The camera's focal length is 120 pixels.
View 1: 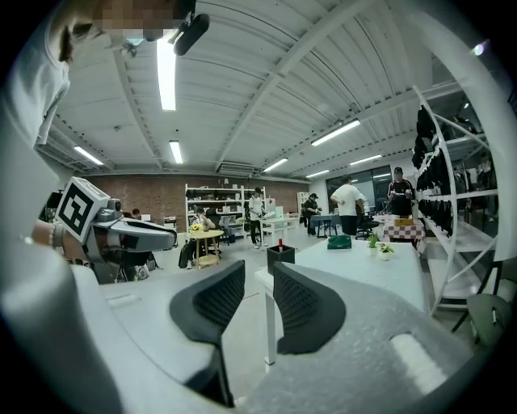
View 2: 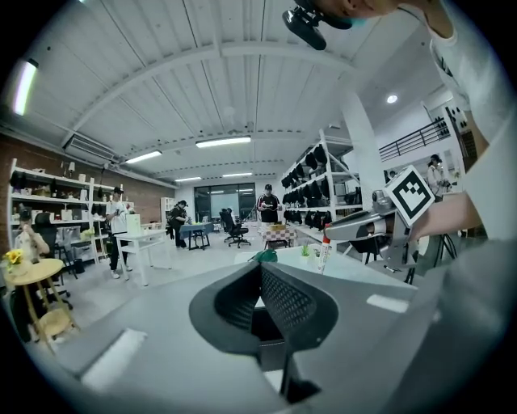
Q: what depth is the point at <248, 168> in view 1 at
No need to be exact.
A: 4.4 meters
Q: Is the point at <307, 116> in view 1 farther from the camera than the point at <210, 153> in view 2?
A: no
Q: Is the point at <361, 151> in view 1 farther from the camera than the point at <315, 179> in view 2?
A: yes
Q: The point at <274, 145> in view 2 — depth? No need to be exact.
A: 3.3 meters
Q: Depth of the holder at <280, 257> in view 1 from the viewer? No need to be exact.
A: 0.4 meters
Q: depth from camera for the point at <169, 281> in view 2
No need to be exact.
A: 1.5 meters
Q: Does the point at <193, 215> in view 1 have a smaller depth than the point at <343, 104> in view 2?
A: no
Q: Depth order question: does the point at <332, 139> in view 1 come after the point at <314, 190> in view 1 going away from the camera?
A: no
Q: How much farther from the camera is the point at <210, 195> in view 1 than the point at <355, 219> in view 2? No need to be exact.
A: 3.8 meters
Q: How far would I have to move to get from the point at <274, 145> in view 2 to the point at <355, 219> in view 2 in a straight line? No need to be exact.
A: 3.5 meters
